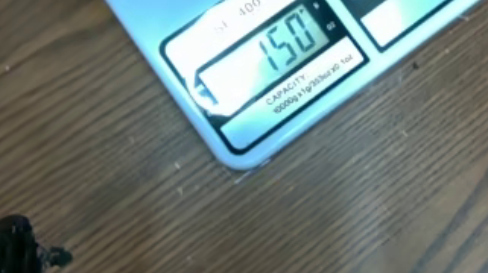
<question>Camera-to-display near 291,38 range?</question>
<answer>Roughly 20.4cm</answer>
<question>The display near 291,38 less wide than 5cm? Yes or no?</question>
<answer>Yes</answer>
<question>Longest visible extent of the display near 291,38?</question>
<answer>Roughly 5.4cm</answer>
